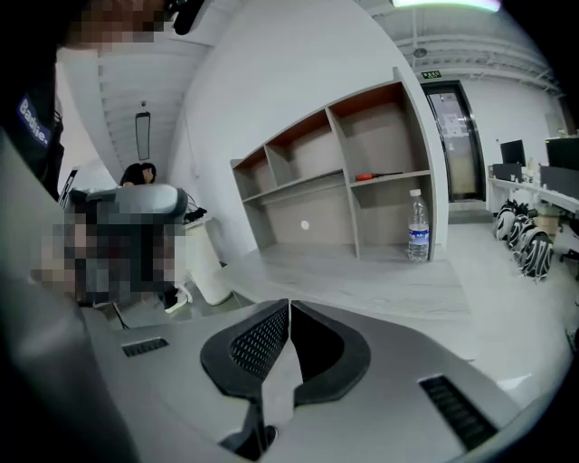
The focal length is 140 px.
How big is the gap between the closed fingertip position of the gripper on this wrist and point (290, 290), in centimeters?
33.8

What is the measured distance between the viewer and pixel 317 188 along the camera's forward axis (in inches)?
24.35

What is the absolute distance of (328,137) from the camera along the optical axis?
0.496m

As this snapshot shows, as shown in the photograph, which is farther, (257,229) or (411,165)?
(257,229)

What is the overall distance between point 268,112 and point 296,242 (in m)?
0.776

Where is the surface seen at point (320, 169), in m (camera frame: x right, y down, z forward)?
(0.136, -0.286, 0.578)

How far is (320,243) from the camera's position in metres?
0.731

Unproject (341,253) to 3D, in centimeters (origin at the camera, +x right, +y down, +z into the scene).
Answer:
(21.8, 9.1, 56.1)

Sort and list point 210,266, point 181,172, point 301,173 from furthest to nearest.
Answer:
point 181,172, point 210,266, point 301,173

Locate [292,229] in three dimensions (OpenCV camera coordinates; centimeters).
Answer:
(1.2, -2.0, 81.6)

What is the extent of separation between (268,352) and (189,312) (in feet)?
4.917

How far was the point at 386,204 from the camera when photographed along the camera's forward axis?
1.519ft

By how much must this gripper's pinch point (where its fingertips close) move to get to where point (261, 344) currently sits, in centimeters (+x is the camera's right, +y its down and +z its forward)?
(-1.2, 1.9, -3.4)

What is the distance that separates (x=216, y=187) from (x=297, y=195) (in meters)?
0.932

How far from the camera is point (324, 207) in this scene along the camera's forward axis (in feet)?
2.101

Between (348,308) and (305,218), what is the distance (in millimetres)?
519

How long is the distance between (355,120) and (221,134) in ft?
3.320

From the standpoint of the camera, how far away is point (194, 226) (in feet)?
3.178

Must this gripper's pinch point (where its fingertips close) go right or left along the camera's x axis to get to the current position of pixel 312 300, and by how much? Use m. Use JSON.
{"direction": "right", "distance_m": 0.067}

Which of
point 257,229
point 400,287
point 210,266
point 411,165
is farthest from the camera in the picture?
point 210,266

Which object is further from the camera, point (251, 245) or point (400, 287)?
point (251, 245)

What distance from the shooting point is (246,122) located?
709mm

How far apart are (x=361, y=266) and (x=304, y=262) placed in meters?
0.236

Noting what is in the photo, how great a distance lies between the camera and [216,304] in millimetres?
1077

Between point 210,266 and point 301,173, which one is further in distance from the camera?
point 210,266

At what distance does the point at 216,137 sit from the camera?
94.3 centimetres

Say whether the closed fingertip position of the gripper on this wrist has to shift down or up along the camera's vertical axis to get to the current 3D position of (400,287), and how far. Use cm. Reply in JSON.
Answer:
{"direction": "down", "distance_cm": 8.9}
